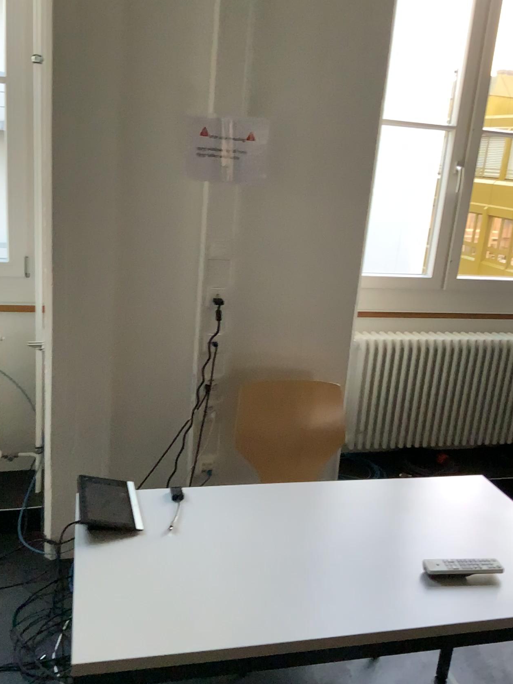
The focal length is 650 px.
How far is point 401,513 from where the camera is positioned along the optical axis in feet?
5.68

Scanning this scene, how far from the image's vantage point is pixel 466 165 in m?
3.16

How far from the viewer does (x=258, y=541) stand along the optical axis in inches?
60.9

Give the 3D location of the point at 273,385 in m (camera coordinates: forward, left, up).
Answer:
(2.49, -0.06, -0.16)

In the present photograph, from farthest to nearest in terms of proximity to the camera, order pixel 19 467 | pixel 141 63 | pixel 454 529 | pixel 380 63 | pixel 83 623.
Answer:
pixel 19 467 > pixel 380 63 > pixel 141 63 > pixel 454 529 > pixel 83 623

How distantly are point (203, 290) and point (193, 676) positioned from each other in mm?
1282

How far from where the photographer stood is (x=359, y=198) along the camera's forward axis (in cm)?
250

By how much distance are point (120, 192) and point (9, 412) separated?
1.22 metres

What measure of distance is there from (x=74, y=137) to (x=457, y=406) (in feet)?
7.58

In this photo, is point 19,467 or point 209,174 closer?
point 209,174

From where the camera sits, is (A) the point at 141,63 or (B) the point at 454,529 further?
(A) the point at 141,63

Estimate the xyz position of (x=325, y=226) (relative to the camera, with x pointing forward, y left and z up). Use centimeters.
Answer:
(252, -27, 45)

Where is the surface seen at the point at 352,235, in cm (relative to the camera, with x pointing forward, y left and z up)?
(253, -38, 42)

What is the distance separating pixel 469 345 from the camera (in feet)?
10.9

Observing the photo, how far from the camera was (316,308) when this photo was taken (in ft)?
8.54

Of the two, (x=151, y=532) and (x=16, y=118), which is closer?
(x=151, y=532)

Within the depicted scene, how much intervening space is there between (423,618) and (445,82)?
2.55 m

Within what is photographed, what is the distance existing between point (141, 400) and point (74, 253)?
63 centimetres

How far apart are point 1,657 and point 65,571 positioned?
1.57 ft

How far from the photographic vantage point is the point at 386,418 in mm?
3329

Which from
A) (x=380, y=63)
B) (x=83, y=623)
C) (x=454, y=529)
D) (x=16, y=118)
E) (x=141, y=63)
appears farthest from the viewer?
(x=16, y=118)

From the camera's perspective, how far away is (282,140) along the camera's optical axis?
2387 mm

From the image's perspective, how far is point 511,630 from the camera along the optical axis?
1397 mm
